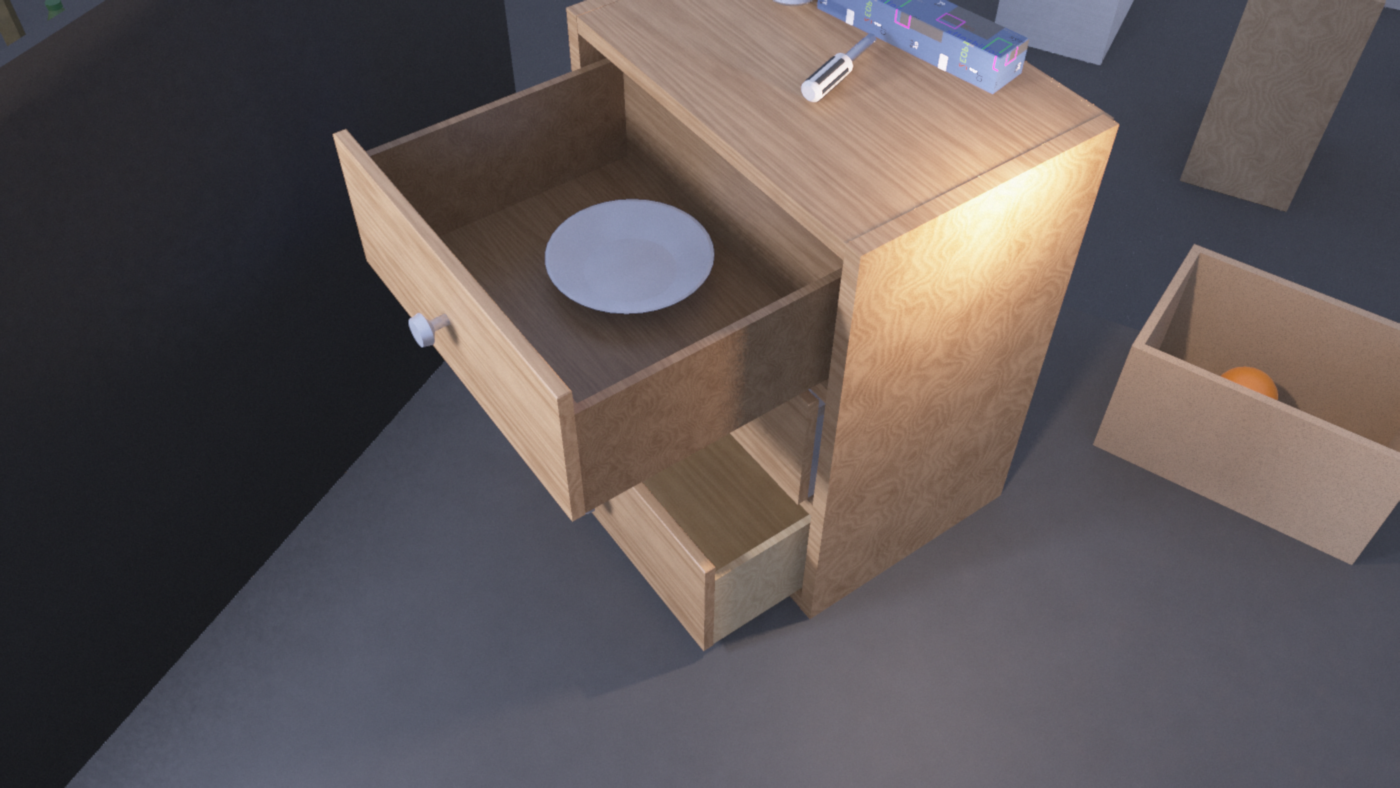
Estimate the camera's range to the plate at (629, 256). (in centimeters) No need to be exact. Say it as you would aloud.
one hundred thirteen centimetres

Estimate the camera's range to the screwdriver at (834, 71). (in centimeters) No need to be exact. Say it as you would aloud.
one hundred two centimetres

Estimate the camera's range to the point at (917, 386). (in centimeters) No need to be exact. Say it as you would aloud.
one hundred nine centimetres

